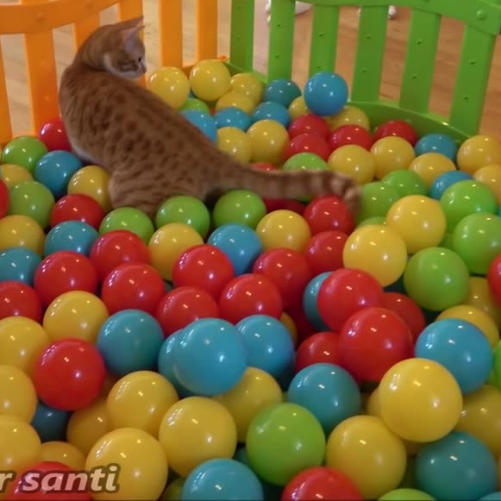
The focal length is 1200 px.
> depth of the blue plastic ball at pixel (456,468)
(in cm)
94.5 cm.
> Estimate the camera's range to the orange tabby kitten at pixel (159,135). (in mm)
It's about 1278 mm away.
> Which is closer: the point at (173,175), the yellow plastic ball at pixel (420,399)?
The yellow plastic ball at pixel (420,399).
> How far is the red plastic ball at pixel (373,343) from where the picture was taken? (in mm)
The camera is 1017 mm from the red plastic ball at pixel (373,343).
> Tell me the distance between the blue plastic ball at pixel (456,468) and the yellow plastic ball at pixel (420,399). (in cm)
The distance is about 6.1 cm.
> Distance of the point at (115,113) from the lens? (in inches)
The point at (115,113) sits about 51.6 in away.
